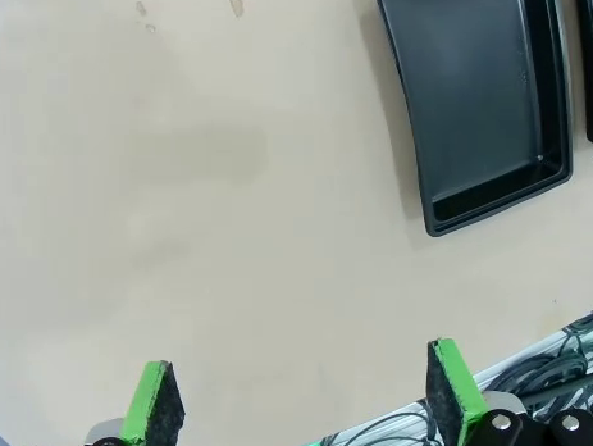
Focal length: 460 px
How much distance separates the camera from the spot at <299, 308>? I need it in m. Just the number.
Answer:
0.365
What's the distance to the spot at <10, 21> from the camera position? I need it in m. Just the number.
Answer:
0.230
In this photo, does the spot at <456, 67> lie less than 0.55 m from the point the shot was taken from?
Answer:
Yes.
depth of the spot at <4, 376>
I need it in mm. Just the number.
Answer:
337
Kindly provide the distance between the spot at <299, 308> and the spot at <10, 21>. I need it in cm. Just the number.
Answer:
29.7
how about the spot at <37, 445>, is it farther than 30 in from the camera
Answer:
No.
